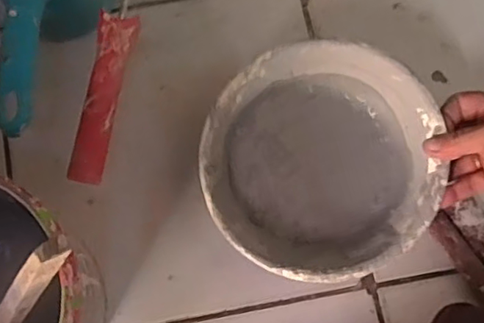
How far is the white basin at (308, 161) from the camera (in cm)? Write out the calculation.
Endpoints: (197, 166), (448, 166)
Physical size ≈ 22.1 cm
Apparent size = 448 − 197 = 251 px
Focal length ≈ 580 px
Distance = focal length × physical size ÷ apparent size = 580 × 22.1 ÷ 251 = 51.1 cm
